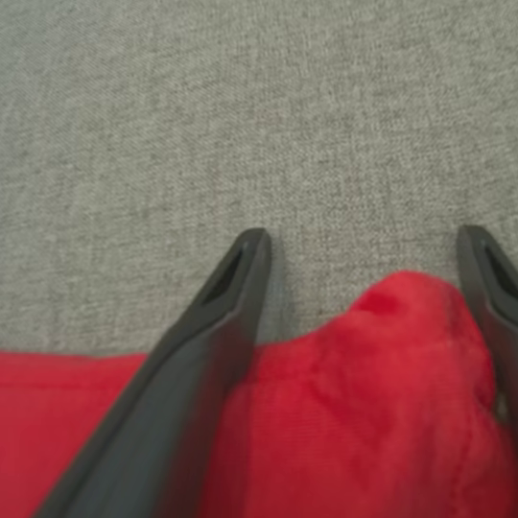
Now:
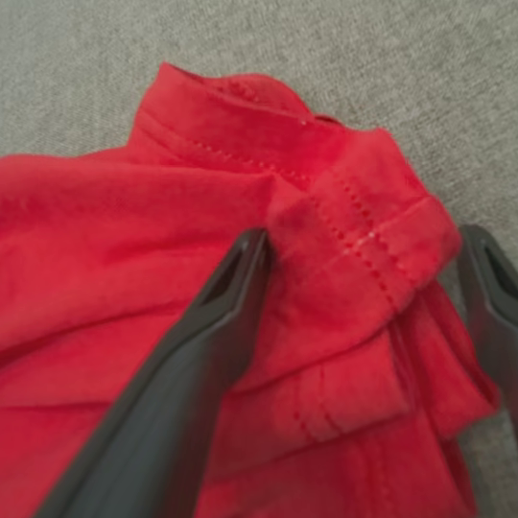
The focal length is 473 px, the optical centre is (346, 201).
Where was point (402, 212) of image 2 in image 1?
moved
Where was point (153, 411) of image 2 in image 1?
on the gripper
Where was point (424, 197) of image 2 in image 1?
moved
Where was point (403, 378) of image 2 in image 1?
moved
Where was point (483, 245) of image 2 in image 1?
on the gripper
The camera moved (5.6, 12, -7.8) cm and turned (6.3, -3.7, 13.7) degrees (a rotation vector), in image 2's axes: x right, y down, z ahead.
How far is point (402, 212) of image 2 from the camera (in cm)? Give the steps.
Match in image 1: it moved, so can't triangulate
Estimated depth ~ 9.6 cm
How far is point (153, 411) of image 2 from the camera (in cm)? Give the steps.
Match in image 1: it moves with the camera, so can't triangulate
Estimated depth ~ 6.5 cm
